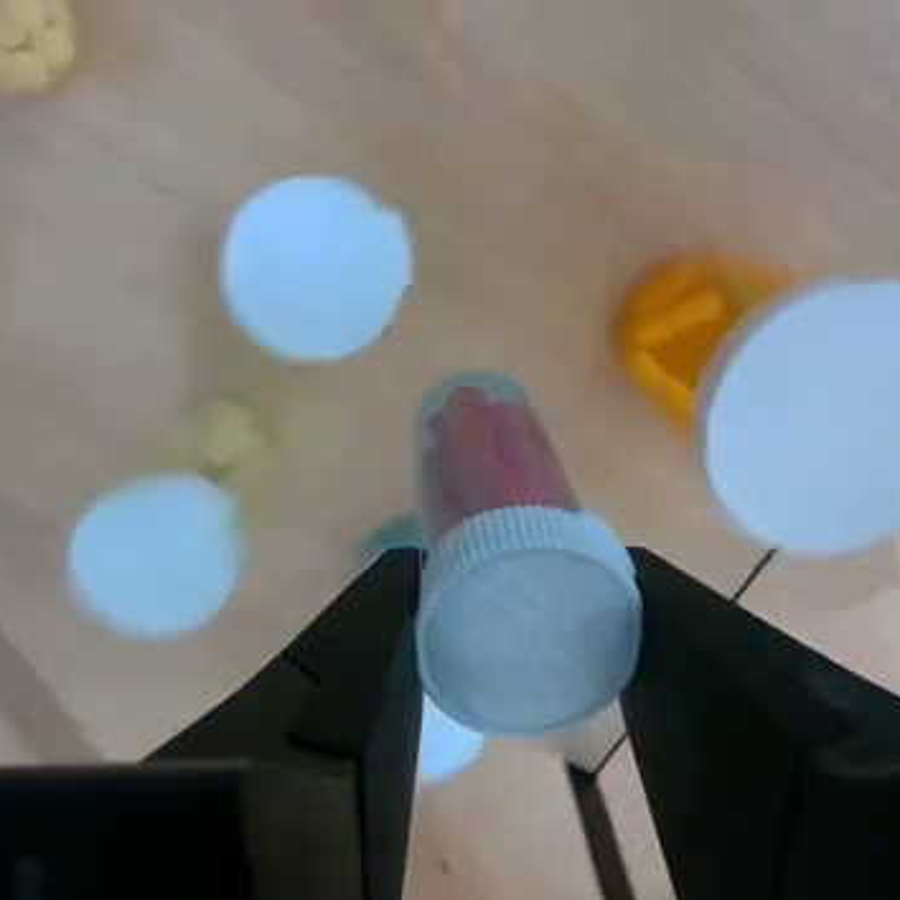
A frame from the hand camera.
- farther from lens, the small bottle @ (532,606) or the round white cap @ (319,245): The round white cap.
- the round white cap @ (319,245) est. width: 27 millimetres.
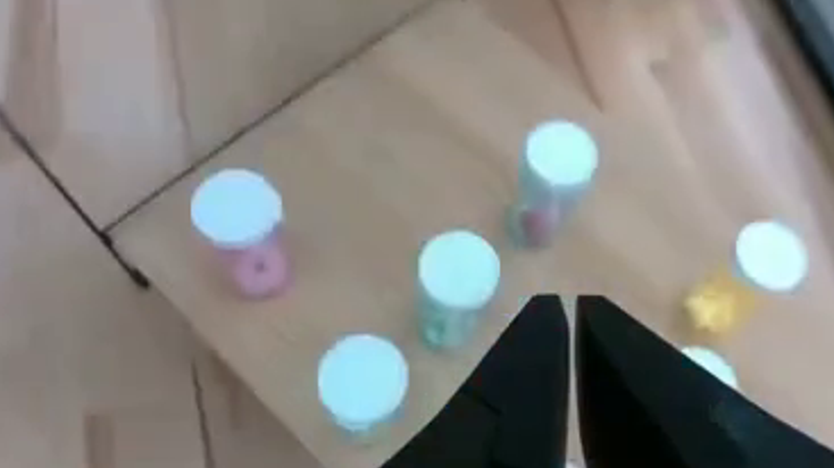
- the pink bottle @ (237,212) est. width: 24 millimetres.
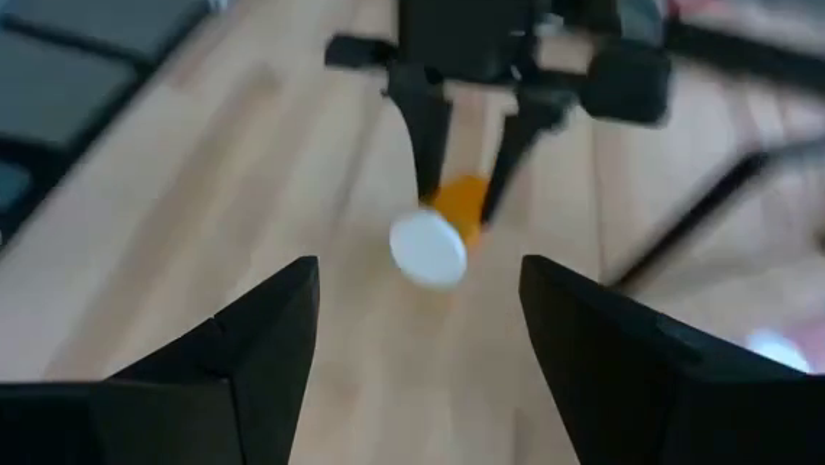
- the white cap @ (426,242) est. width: 49 millimetres.
